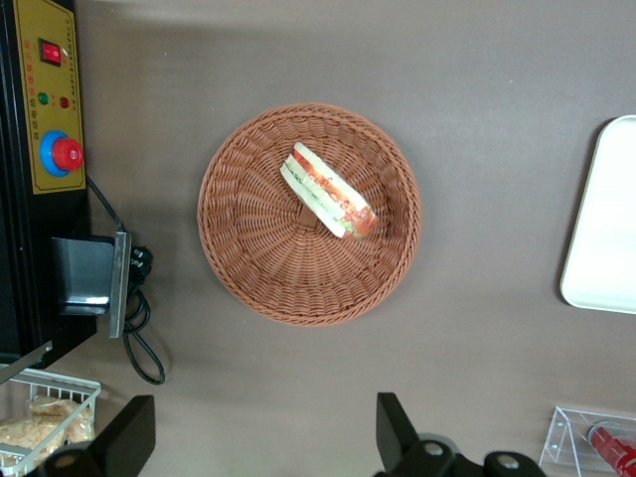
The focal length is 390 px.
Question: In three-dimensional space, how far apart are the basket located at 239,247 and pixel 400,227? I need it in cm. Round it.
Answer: ~23 centimeters

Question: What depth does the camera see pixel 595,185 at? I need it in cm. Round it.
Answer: ~52 centimeters

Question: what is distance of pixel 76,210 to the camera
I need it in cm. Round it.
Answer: ~55 centimeters

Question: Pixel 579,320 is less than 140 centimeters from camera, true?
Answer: yep

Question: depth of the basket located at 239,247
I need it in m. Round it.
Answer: ~0.56 meters

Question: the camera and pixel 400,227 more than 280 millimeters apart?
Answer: yep

